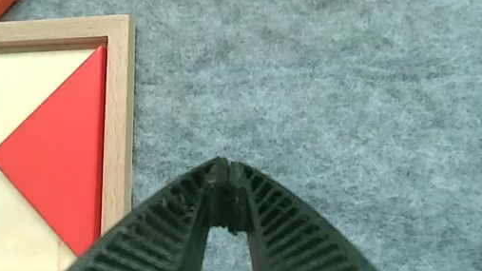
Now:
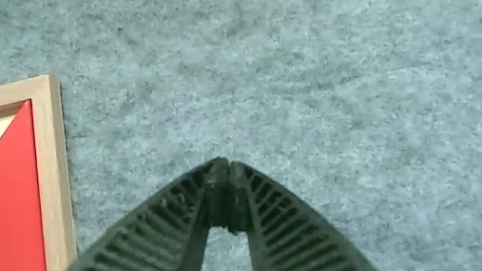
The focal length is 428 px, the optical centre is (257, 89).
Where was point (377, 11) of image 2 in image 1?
[478, 11]
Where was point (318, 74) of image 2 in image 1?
[405, 64]
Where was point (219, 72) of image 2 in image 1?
[302, 44]
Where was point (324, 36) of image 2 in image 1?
[418, 26]
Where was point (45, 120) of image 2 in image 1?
[120, 60]
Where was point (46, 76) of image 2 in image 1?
[124, 16]
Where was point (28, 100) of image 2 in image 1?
[105, 37]
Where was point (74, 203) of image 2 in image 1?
[136, 149]
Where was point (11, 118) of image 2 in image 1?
[85, 52]
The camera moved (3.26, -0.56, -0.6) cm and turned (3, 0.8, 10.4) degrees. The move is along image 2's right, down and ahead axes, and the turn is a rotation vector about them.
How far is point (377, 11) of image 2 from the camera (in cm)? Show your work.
In image 1: (478, 11)
Lens distortion: small
Corrected for the turn = (478, 11) rotated by (-3, -0.8, -10.4) degrees = (453, -3)
Shift in x = 453 - 377 = 76 px
Pixels from centre = 453 - 257 = 196 px
Depth = (focal length * move right - pixels from centre * move ahead) / shift = (428 * 3.26 - 196 * (-0.6)) / 76 = (1395.28 - (-117.6)) / 76 = 1512.88 / 76 = 19.9 cm
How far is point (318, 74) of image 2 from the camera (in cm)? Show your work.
In image 1: (405, 64)
Lens distortion: small
Corrected for the turn = (405, 64) rotated by (-3, -0.8, -10.4) degrees = (393, 61)
Shift in x = 393 - 318 = 75 px
Pixels from centre = 393 - 257 = 136 px
Depth = (focal length * move right - pixels from centre * move ahead) / shift = (428 * 3.26 - 136 * (-0.6)) / 75 = (1395.28 - (-81.6)) / 75 = 1476.88 / 75 = 19.7 cm
